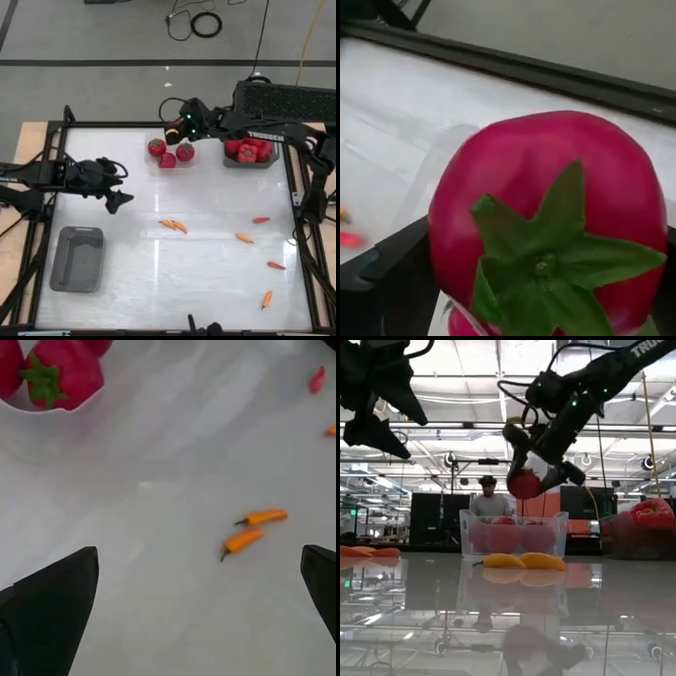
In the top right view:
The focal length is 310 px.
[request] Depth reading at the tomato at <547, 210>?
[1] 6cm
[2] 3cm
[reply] 1
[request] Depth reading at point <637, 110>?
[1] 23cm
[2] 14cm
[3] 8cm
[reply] 1
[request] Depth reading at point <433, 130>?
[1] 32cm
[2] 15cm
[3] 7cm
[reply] 1
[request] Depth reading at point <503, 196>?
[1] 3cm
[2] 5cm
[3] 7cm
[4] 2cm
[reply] 3
